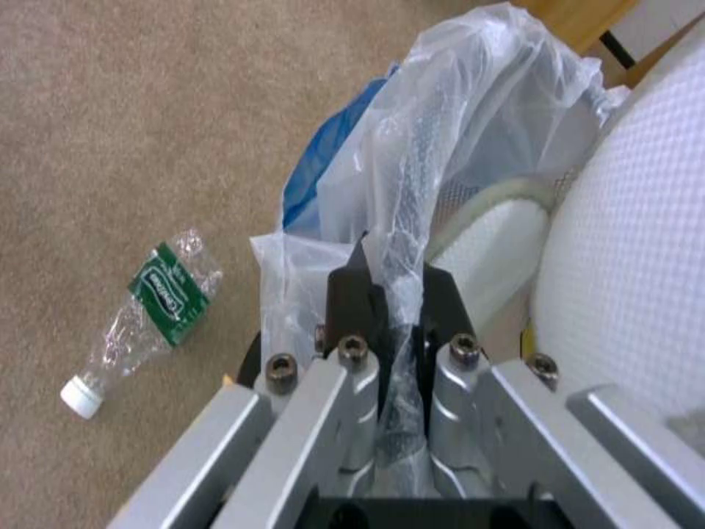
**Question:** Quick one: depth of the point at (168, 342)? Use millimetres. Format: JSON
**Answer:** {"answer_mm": 348}

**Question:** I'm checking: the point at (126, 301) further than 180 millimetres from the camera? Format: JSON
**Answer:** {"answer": true}

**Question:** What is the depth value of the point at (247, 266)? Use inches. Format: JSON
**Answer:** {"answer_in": 17}

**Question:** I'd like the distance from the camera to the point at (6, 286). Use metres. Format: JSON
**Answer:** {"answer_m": 0.32}

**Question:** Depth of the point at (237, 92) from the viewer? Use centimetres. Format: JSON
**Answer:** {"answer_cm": 49}

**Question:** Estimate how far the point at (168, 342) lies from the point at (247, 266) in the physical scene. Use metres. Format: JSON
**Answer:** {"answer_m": 0.12}

